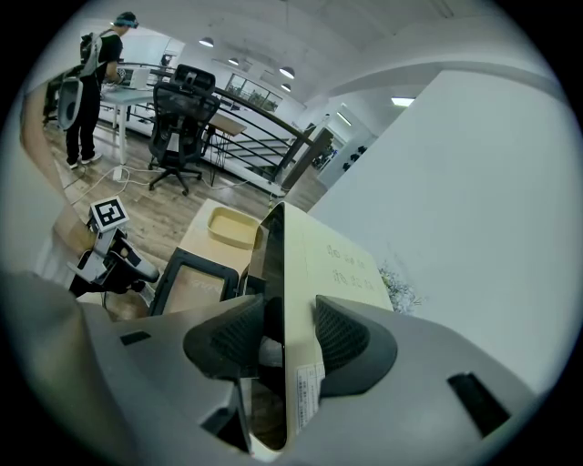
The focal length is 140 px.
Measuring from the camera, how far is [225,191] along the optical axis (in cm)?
161.2

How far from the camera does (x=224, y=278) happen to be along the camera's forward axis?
1.091 feet

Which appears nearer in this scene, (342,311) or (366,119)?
(342,311)

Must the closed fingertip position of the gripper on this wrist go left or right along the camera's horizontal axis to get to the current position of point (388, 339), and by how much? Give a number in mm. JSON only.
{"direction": "right", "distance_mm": 51}

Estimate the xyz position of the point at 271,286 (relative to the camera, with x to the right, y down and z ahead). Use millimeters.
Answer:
(-18, 52, 119)

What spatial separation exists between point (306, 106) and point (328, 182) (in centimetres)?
256.2

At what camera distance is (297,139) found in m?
1.893

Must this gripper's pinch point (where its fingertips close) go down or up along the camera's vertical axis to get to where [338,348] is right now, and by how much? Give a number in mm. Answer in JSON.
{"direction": "down", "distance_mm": 26}

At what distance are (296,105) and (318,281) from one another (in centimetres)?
503.5

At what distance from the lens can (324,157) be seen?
4177 millimetres

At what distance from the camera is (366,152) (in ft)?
2.399

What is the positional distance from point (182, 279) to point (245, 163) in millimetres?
2240

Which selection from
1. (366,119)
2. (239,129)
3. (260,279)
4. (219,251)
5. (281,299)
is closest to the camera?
(281,299)

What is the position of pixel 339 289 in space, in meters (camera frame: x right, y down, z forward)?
(0.051, 0.064, 0.135)

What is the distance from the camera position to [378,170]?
60.7 centimetres

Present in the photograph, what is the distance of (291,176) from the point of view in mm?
2075

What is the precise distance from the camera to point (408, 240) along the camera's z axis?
386mm

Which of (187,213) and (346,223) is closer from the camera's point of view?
(346,223)

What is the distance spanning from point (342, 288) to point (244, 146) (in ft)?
8.437

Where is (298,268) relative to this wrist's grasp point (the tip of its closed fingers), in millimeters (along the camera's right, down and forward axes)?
(13, -16, 18)

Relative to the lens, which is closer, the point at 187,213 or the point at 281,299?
the point at 281,299

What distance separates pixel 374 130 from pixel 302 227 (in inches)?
187.83

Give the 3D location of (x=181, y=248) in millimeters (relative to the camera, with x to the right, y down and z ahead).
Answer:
(-294, 49, 309)

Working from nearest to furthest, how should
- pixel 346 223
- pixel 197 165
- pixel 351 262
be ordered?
pixel 351 262, pixel 346 223, pixel 197 165

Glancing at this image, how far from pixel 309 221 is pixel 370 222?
1.672ft

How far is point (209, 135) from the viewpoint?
132.8 cm

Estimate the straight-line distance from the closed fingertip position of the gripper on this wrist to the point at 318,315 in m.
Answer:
0.036
